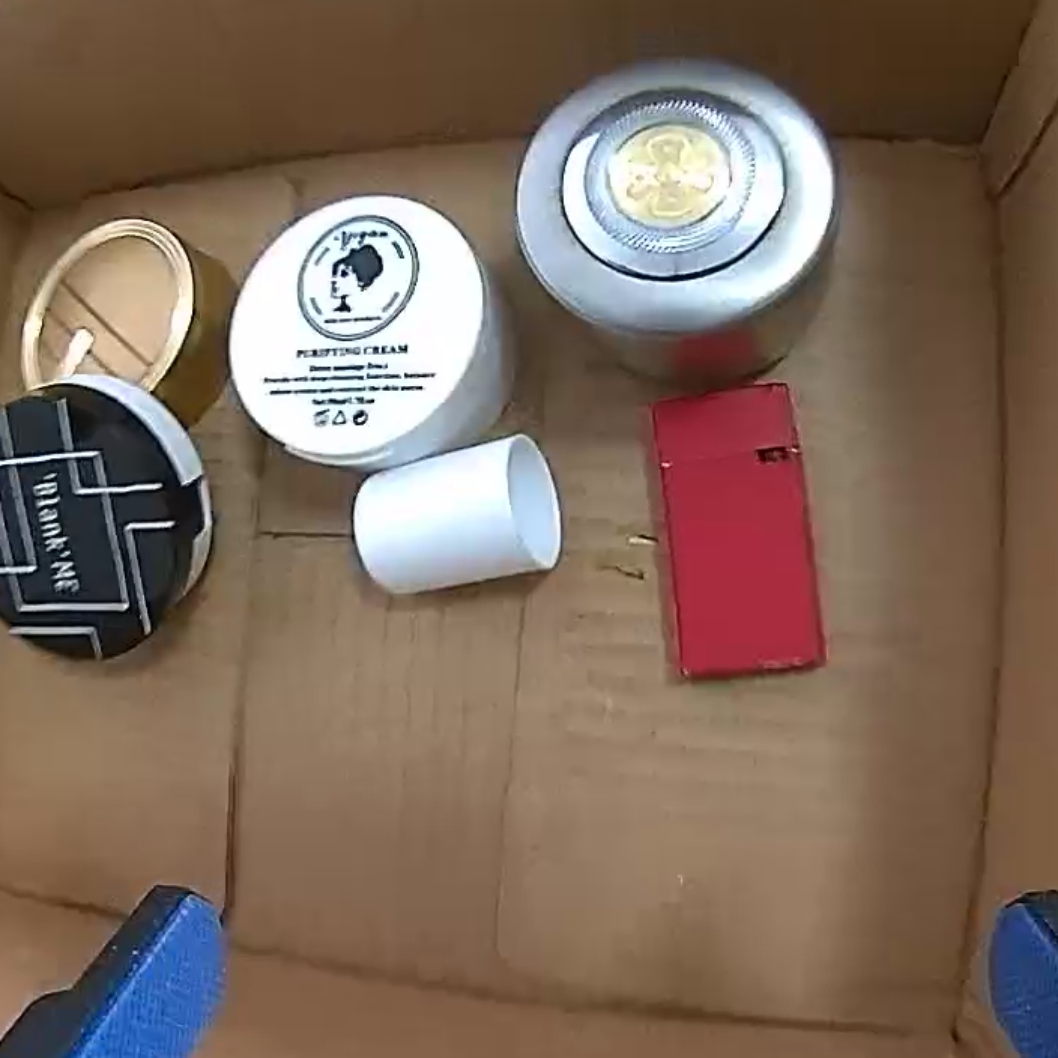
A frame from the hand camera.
real distance the red case @ (x=731, y=501) to the cardboard box @ (x=606, y=956)	116 mm
width of the red case @ (x=731, y=501) in scene	35 mm
approx. length of the red case @ (x=731, y=501)	67 mm
